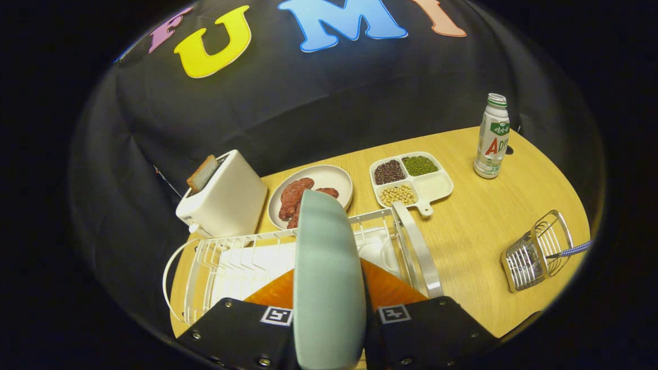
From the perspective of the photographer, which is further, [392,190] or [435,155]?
[435,155]

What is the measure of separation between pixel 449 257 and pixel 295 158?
570mm

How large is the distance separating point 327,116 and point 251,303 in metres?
0.574

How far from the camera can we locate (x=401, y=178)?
14.29 inches

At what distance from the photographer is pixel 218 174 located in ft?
1.075

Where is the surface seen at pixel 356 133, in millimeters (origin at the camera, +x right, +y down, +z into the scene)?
(92, -200, 590)

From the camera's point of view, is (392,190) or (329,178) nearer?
(392,190)

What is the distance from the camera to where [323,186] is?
43.9 cm

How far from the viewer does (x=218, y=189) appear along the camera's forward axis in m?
0.310

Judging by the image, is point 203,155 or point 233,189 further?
point 203,155

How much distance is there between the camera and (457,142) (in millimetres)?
419

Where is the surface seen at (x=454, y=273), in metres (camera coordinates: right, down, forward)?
(0.183, 0.149, 0.191)

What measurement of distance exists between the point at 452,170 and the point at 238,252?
52.2 centimetres

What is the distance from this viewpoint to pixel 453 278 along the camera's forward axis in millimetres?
187

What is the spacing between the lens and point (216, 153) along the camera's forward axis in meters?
0.590

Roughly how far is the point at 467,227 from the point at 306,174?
0.402 metres

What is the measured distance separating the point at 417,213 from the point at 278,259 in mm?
275

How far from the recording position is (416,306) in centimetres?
6.0

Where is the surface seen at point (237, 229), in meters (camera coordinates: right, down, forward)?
(-0.187, 0.102, 0.329)

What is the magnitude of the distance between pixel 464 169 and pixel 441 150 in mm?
103

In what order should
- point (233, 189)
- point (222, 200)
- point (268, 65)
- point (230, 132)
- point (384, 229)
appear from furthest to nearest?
point (230, 132)
point (268, 65)
point (233, 189)
point (222, 200)
point (384, 229)

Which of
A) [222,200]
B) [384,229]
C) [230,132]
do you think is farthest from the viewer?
[230,132]

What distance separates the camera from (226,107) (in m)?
0.482
